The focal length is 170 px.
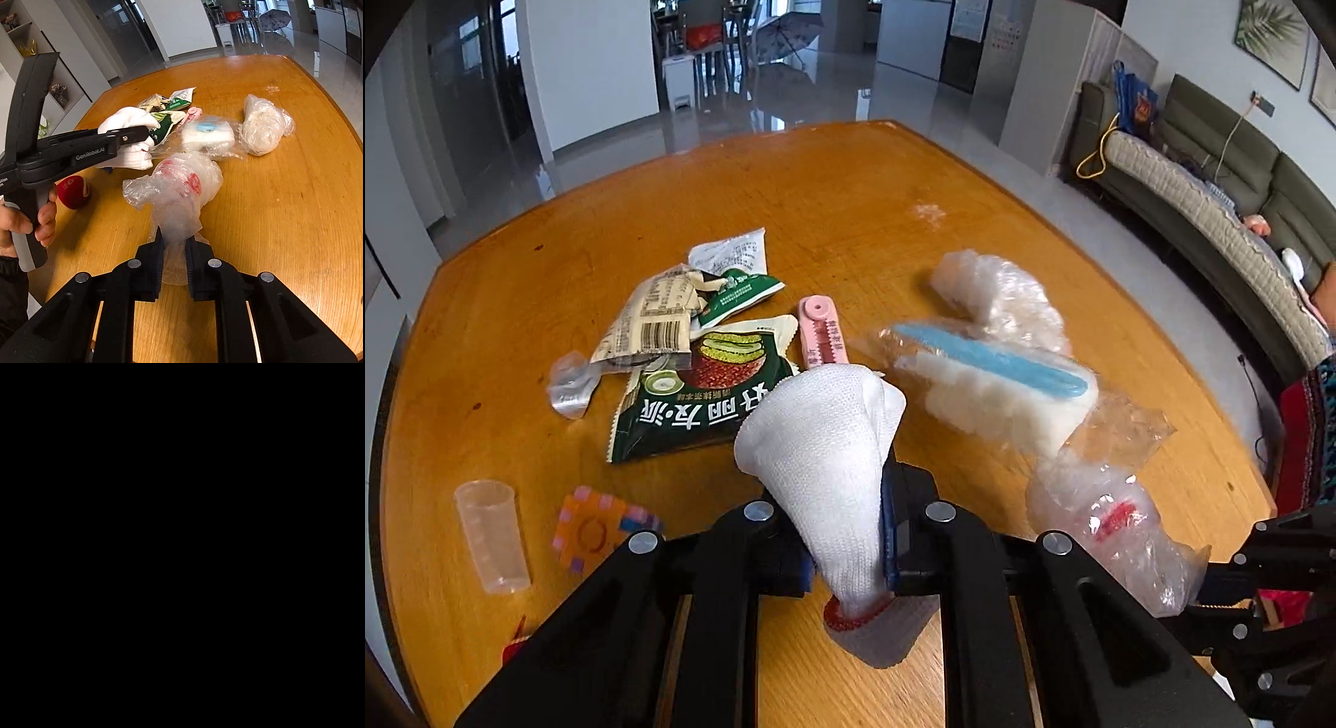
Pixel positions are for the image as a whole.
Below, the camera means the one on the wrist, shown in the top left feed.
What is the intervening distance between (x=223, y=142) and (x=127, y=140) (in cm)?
9.1

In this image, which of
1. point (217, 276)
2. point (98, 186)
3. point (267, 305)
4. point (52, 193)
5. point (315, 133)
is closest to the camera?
point (267, 305)

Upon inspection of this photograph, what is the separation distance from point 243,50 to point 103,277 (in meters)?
2.66

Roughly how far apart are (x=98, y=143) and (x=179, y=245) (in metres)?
0.10

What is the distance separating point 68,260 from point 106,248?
0.09 meters

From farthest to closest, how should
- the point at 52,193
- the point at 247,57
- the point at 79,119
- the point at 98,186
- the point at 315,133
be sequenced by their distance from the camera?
the point at 79,119, the point at 247,57, the point at 98,186, the point at 315,133, the point at 52,193

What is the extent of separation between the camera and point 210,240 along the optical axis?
0.18 metres

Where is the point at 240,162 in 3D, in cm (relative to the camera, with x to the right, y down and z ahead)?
(8.1, -2.7, 22.8)

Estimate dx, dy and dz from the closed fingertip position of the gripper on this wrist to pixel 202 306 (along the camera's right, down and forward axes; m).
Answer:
(0.027, 0.086, 0.015)

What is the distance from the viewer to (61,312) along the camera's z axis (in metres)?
0.04

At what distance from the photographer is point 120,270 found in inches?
2.72

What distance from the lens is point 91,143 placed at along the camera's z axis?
0.390 ft

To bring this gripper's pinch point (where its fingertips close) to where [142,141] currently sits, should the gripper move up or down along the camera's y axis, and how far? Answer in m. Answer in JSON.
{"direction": "up", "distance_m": 0.085}

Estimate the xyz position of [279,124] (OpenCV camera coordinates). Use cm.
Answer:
(13.9, -8.2, 20.4)

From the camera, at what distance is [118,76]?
7.846ft

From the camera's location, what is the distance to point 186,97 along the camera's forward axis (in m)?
0.34

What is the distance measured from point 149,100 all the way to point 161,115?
2.30 inches

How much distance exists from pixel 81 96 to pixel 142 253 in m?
1.68

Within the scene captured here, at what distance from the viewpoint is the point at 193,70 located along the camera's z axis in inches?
18.41

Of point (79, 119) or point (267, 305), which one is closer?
point (267, 305)

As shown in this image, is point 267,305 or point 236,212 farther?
point 236,212

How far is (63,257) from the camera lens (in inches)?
8.86

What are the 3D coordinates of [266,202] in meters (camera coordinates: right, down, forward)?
(0.102, 0.024, 0.185)

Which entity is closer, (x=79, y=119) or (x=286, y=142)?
(x=286, y=142)

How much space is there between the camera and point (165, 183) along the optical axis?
0.399 ft

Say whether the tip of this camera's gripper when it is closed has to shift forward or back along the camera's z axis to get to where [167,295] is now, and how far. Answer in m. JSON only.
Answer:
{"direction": "forward", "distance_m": 0.031}

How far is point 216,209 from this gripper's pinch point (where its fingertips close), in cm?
8.7
